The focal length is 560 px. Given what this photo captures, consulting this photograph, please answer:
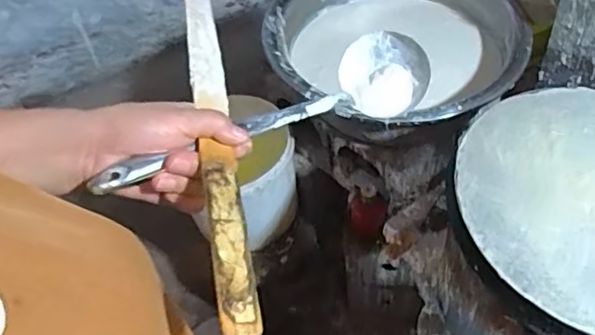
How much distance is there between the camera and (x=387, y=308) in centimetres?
130.0

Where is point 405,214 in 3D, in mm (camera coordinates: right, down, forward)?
(202, 88, 1025)

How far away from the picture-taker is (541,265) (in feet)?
1.90

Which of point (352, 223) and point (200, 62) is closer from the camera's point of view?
point (200, 62)

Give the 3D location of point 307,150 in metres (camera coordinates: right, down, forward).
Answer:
(0.027, -0.037, 1.211)

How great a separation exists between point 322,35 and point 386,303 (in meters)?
0.62

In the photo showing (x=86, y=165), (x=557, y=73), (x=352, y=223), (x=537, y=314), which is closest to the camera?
(x=86, y=165)

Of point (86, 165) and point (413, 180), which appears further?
point (413, 180)

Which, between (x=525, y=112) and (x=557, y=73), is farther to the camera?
(x=557, y=73)

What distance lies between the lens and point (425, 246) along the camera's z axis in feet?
3.19

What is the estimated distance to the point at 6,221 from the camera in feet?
0.95

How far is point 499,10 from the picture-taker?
3.283 ft

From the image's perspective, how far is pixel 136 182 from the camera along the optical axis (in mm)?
422

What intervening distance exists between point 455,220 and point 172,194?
0.36 m

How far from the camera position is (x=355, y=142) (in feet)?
3.42

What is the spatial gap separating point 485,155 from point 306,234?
0.61m

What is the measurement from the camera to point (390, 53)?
568 mm

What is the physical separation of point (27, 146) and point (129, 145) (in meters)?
0.06

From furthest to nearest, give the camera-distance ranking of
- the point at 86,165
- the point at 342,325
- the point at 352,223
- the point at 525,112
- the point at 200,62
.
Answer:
the point at 342,325 > the point at 352,223 > the point at 525,112 > the point at 200,62 > the point at 86,165

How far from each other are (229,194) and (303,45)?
0.85 m

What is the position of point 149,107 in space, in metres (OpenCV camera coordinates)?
(-0.100, -0.043, 0.411)

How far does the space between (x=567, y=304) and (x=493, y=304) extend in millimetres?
104

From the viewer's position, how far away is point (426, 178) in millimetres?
1068
